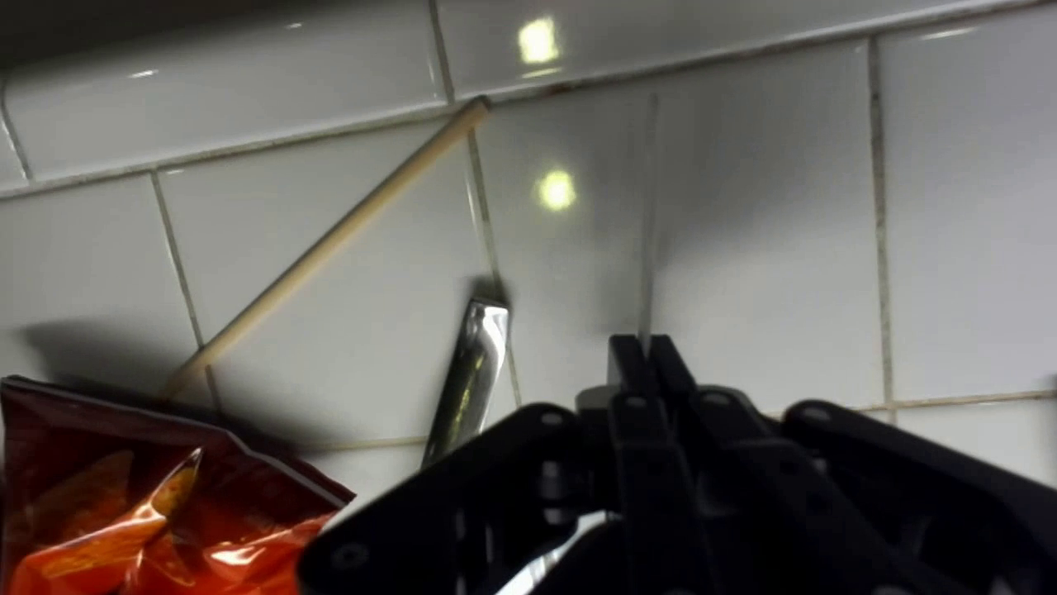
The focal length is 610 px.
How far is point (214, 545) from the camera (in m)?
0.19
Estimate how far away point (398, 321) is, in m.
0.20
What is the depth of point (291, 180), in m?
0.20
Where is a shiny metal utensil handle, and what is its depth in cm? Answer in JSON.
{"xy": [479, 356], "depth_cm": 19.6}
